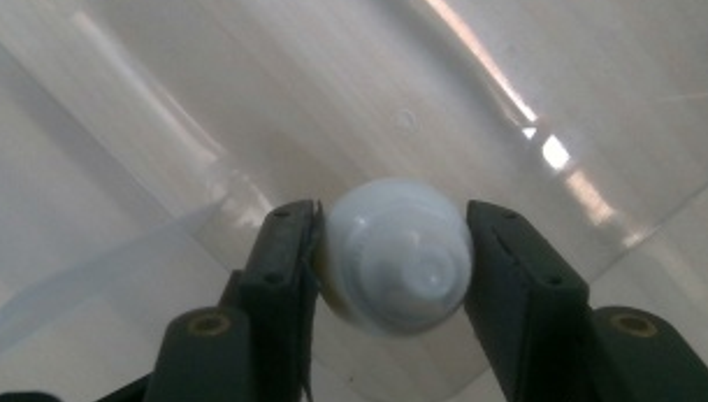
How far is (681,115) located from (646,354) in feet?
0.344

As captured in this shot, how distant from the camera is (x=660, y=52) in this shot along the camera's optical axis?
14.0 cm

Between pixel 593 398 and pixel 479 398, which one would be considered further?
pixel 479 398

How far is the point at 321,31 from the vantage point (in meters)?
0.142

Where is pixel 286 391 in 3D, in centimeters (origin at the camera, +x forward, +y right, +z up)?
(7.6, -1.0, -2.9)

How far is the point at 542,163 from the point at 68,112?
0.140 metres

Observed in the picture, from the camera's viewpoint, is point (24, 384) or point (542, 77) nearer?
point (542, 77)

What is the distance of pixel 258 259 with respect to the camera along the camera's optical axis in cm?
8.3

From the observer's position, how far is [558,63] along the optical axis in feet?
0.464

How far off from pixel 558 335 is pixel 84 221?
0.456ft

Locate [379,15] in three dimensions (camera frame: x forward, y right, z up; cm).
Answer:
(14.1, 0.7, 5.2)

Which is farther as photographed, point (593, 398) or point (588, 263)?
point (588, 263)

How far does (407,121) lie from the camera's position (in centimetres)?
14.5

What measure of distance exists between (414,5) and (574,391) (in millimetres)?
106

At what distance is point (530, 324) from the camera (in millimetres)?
74

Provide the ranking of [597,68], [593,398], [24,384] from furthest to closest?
1. [24,384]
2. [597,68]
3. [593,398]

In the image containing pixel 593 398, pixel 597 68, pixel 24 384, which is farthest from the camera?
pixel 24 384

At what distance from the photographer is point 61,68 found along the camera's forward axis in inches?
5.74

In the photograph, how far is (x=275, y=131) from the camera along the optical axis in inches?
5.79

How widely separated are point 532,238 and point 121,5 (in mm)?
127

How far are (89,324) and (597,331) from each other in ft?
0.494

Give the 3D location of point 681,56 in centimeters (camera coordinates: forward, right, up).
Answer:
(14.0, 9.0, 3.9)

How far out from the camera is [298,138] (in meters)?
0.147
